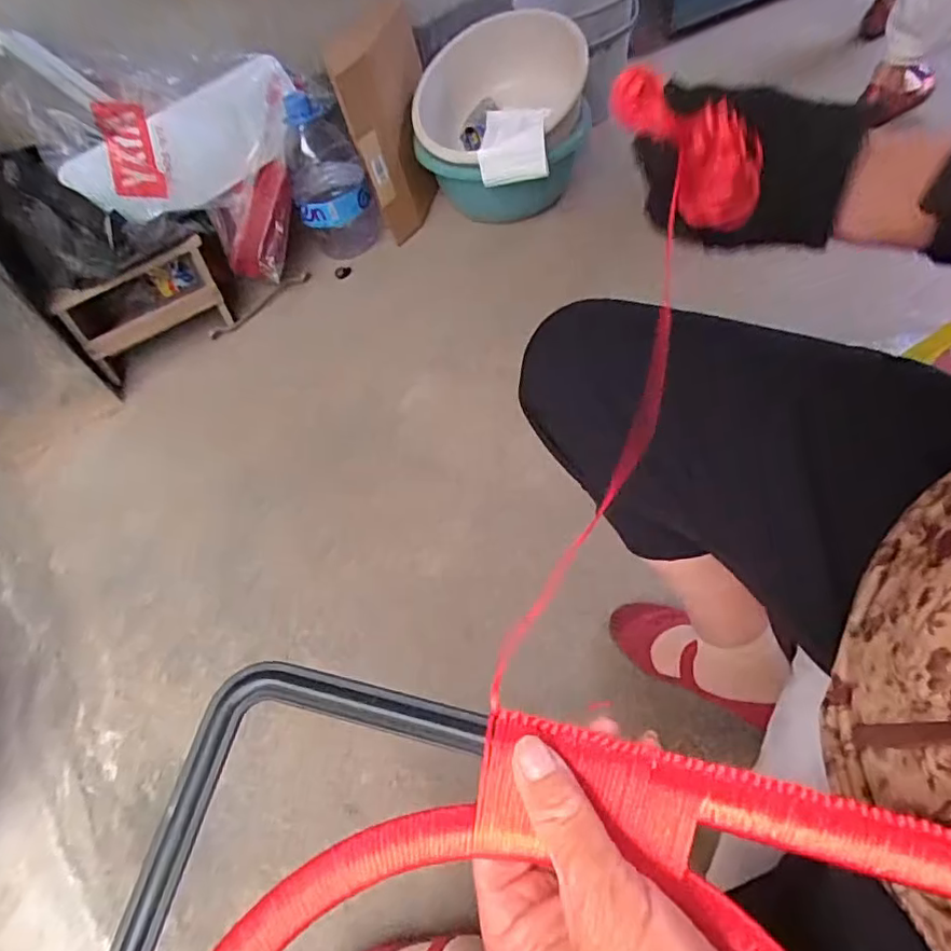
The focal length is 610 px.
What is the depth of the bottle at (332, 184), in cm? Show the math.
Edges: (296, 88), (353, 258)
Physical size ≈ 36.9 cm
Apparent size = √((353 − 296)² + (258 − 88)²) = 179 px
Depth = focal length × physical size / apparent size = 610 × 36.9 / 179 = 125.7 cm
